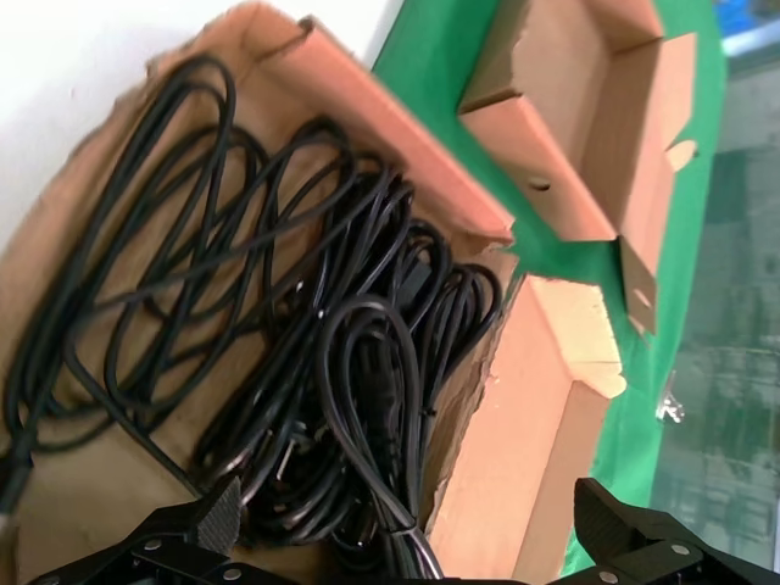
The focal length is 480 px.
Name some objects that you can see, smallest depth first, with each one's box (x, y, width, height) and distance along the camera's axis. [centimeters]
- black cable: [0, 56, 502, 522]; 21.5 cm
- brown cardboard box: [0, 4, 624, 577]; 23.7 cm
- brown cardboard box: [430, 277, 195, 308]; 37.2 cm
- brown cardboard box: [461, 0, 235, 333]; 47.7 cm

